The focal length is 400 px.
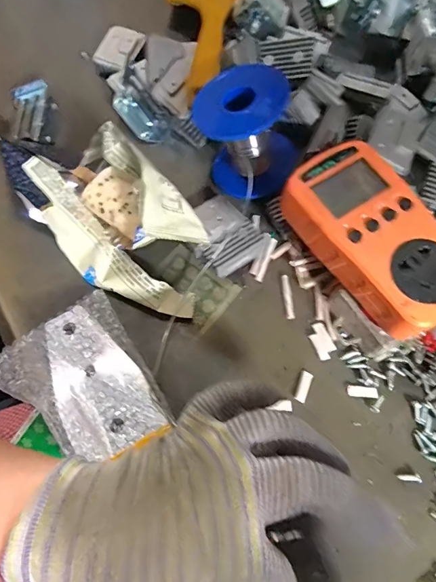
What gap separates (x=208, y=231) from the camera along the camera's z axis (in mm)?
297

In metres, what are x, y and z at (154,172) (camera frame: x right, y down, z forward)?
(-0.044, -0.081, 0.276)

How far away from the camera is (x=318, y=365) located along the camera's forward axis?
0.944ft

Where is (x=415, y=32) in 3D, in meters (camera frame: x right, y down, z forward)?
(0.167, -0.218, 0.360)

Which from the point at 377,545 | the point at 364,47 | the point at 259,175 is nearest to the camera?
the point at 377,545

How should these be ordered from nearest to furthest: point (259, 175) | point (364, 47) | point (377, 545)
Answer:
point (377, 545)
point (259, 175)
point (364, 47)

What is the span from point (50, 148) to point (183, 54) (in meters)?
0.14

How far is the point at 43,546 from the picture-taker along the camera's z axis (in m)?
0.17

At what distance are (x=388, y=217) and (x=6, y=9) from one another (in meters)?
0.38

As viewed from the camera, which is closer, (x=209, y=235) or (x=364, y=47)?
(x=209, y=235)

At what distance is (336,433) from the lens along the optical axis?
27.5 centimetres

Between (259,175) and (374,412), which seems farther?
(259,175)

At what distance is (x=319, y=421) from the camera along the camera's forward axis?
0.28 meters

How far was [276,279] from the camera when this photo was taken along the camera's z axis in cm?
30.9

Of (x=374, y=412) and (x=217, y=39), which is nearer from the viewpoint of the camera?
(x=374, y=412)

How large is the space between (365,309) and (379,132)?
129 mm

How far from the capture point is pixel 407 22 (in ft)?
1.18

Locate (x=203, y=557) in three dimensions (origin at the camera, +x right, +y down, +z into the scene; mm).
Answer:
(-6, 106, 152)

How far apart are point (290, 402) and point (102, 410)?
128 mm

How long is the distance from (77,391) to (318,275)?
193 mm

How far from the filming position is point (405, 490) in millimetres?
266

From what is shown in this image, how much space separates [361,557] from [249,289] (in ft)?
0.63

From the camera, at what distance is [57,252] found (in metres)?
0.30
